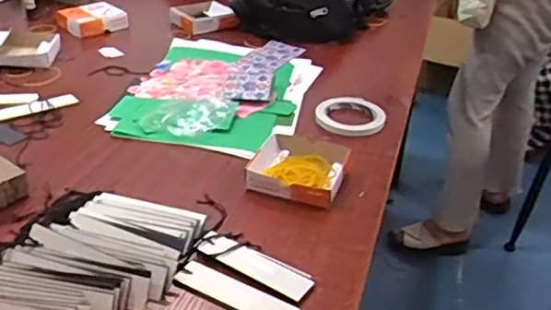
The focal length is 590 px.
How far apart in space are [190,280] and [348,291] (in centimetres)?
15.9

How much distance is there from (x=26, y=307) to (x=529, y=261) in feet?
5.423

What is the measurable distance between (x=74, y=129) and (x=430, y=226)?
122.2cm

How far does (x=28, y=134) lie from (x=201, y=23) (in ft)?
1.690

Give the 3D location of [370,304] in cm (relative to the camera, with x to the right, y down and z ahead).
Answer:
(25.6, 40.1, 157.8)

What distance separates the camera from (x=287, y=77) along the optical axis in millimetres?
1035

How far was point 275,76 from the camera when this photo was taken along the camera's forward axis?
3.268 ft

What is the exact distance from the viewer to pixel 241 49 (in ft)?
3.787

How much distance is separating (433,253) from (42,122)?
1.308 m

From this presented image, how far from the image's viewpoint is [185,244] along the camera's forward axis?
622mm

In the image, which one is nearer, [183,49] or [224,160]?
[224,160]

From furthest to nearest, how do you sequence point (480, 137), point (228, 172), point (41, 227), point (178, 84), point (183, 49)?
point (480, 137)
point (183, 49)
point (178, 84)
point (228, 172)
point (41, 227)

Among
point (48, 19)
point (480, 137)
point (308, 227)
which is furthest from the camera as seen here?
point (480, 137)

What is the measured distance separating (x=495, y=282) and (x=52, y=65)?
134.8 centimetres

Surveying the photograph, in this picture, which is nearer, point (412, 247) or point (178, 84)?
point (178, 84)

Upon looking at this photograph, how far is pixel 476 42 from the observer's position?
149.8 centimetres

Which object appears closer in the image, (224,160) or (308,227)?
(308,227)

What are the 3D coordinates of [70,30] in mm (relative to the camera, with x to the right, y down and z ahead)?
(-415, -251, 1193)

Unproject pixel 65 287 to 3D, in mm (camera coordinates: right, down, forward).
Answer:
(-193, 122, 542)

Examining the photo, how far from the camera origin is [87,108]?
907 mm

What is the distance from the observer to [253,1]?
121.7 cm

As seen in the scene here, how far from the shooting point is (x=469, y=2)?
1.566m

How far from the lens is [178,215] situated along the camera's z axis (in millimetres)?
652
